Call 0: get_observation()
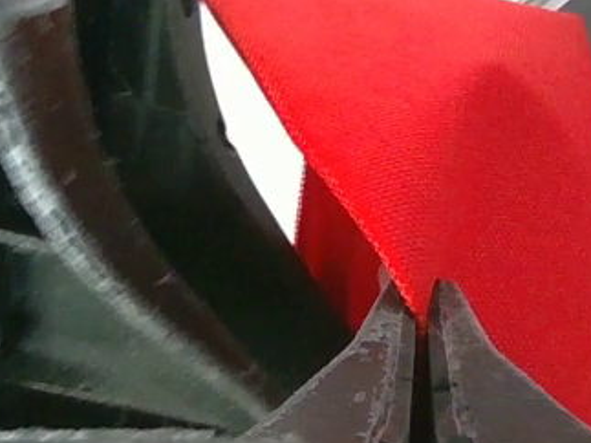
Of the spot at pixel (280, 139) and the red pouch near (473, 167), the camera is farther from the spot at pixel (280, 139).
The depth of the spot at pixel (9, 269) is 0.147 meters.
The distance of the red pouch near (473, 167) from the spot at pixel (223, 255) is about 0.059 meters.
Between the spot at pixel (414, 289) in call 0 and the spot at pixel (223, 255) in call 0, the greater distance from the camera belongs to the spot at pixel (223, 255) in call 0.
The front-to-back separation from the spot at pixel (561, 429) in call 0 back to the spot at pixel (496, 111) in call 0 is 0.086 meters.
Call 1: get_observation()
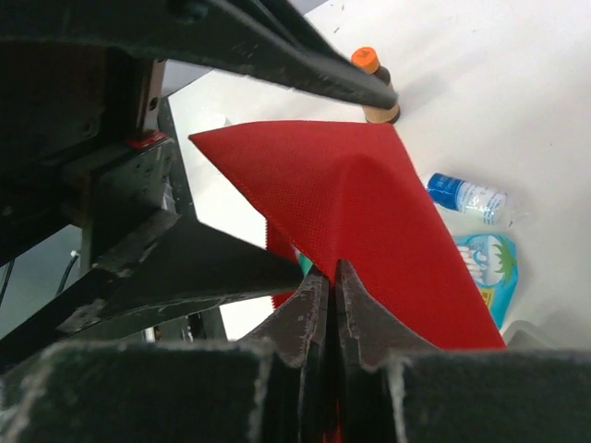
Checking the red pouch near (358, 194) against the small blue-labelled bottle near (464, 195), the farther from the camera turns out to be the small blue-labelled bottle.
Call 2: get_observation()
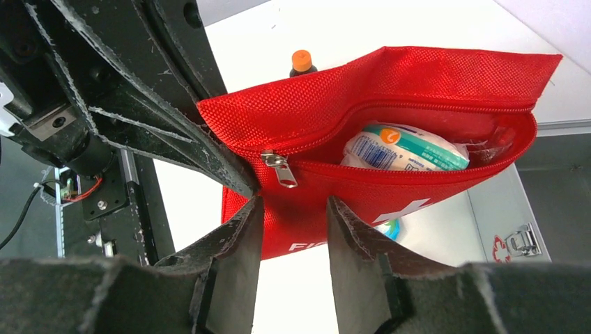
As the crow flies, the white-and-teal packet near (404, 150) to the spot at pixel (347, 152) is 0.027 meters.
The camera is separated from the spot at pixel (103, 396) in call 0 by 0.154 meters.
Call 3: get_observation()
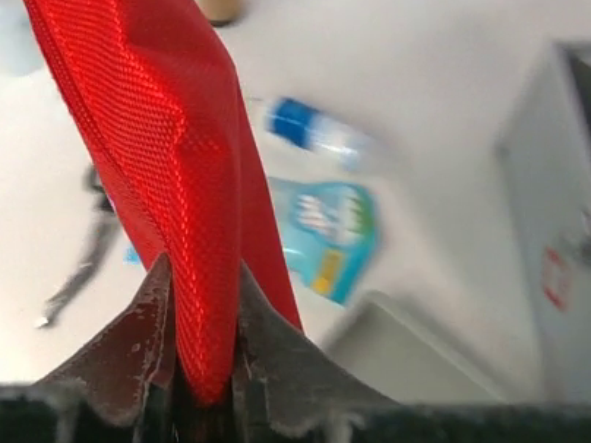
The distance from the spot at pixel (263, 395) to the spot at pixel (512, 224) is 0.434 meters.
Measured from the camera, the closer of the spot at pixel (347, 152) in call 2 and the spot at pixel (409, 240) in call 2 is the spot at pixel (347, 152) in call 2.
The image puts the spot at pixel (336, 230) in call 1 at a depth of 0.137 meters.
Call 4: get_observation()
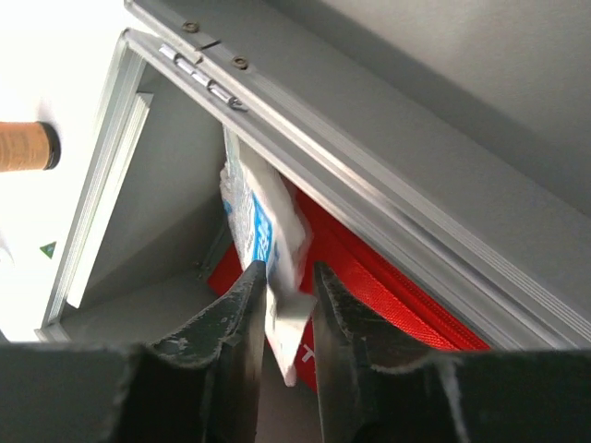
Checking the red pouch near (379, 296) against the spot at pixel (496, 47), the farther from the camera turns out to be the red pouch near (379, 296).
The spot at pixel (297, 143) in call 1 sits 0.166 meters from the camera.
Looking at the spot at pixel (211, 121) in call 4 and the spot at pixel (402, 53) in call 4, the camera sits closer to the spot at pixel (402, 53) in call 4.
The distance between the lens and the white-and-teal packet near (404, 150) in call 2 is 0.142 meters.
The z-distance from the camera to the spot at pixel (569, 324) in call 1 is 0.315 meters.
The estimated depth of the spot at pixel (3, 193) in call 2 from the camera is 0.505 meters.
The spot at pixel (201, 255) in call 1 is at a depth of 0.181 meters.
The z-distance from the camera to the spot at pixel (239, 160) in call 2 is 0.131 meters.
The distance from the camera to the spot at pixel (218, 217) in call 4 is 0.257 meters.
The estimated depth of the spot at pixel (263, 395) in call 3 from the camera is 0.071 meters.
